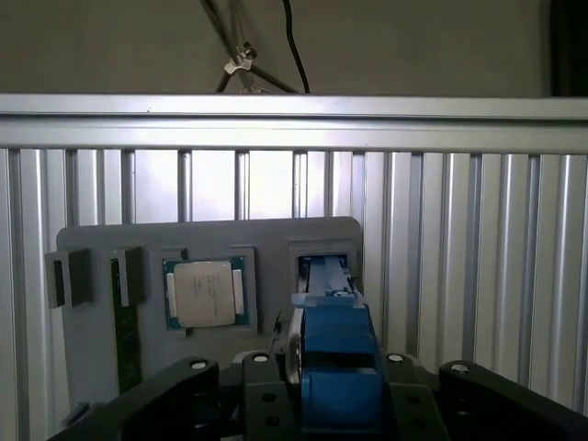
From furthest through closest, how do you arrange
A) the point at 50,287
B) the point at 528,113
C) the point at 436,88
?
1. the point at 436,88
2. the point at 528,113
3. the point at 50,287

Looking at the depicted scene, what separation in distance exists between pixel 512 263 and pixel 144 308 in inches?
9.95

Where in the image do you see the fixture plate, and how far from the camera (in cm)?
[276,240], 24.1 cm

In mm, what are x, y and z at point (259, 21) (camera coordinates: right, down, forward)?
(-90, -546, 966)

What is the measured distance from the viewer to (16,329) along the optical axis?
0.253 meters

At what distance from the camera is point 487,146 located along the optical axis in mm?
246

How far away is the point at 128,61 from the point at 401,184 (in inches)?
41.39

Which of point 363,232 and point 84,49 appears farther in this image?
point 84,49

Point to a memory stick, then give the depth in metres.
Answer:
[125, 342], 0.228 metres

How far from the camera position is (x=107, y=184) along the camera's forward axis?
0.813 feet

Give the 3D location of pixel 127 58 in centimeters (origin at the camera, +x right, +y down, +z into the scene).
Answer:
(-47.4, -47.8, 103.0)

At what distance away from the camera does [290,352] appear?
0.384ft

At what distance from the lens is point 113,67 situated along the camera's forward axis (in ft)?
3.381

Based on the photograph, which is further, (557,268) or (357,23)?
(357,23)

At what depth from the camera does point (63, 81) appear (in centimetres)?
103.4

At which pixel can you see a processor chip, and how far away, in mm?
[203, 294], 230 mm

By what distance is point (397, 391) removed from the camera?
0.303 ft

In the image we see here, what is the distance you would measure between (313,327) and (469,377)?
0.048m

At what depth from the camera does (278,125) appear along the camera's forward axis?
0.807 ft

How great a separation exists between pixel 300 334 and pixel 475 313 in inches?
7.05
